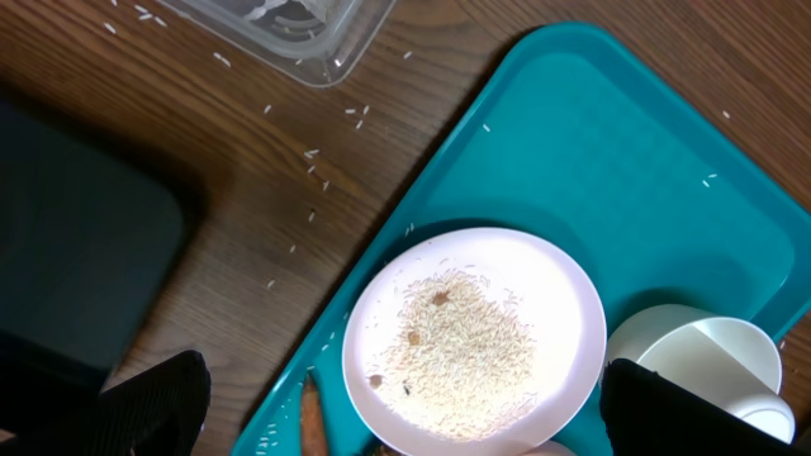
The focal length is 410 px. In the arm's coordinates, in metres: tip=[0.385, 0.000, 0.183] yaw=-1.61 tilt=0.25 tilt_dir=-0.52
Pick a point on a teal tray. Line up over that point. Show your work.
Teal tray: pixel (601, 170)
Going straight down, the gripper lands at: (373, 213)
Gap right in the picture ≈ 0.156 m
Gap up in the picture ≈ 0.029 m
Picture right, in the arm's axes = (cos(yaw), sin(yaw)) = (cos(-1.61), sin(-1.61)) = (-0.039, -0.999)
Picture up, in the arm's axes = (-sin(yaw), cos(yaw)) = (0.999, -0.039)
Move = gap right × picture right + gap up × picture up = 0.156 × (-0.039, -0.999) + 0.029 × (0.999, -0.039) = (0.023, -0.157) m
Target = tip + move = (0.385, 0.000) + (0.023, -0.157) = (0.408, -0.157) m
Length of the move = √(0.023² + (-0.157)²) = 0.159 m
Already lined up (within 0.02 m)? 0.159 ≥ 0.02, so no
